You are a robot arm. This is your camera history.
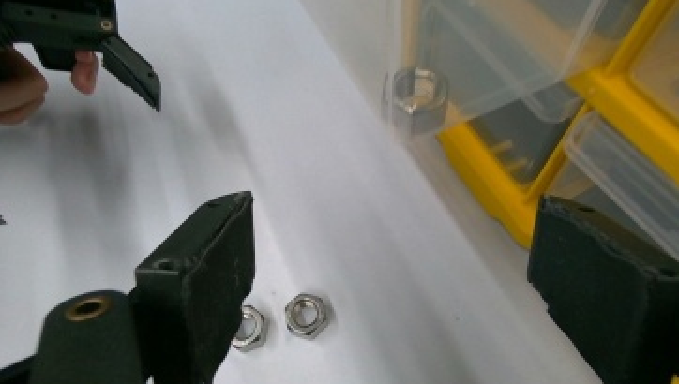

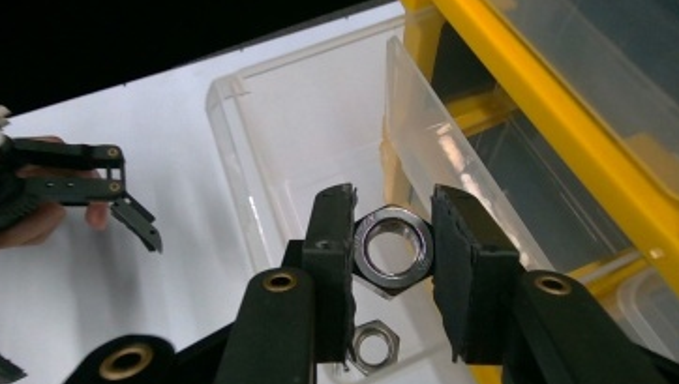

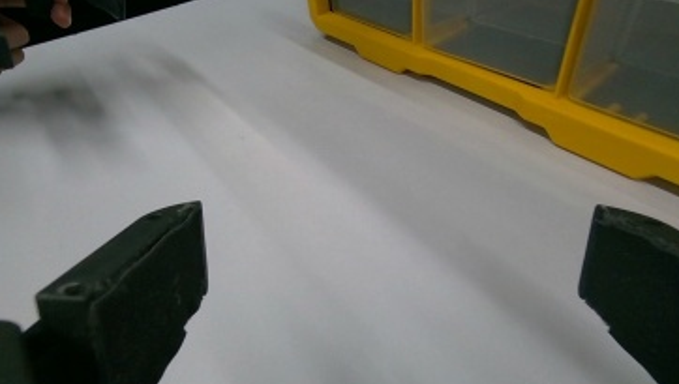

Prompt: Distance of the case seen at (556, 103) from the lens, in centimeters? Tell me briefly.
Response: Depth: 24.1 centimetres.

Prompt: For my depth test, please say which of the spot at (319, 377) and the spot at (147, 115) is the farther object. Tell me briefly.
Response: The spot at (147, 115) lies farther out.

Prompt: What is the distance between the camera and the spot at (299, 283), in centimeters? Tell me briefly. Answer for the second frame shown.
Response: 7.0 centimetres or so.

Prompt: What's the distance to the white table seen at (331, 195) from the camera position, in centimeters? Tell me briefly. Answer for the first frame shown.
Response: Roughly 26.8 centimetres from the viewpoint.

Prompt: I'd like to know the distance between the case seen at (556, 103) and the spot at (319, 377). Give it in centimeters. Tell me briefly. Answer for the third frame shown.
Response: approx 20.4 centimetres

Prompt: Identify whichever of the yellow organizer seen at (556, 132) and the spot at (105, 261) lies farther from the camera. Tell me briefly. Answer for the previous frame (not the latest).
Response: Probably the spot at (105, 261).

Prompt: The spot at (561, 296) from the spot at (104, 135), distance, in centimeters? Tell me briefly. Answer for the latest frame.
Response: The distance is about 32.8 centimetres.

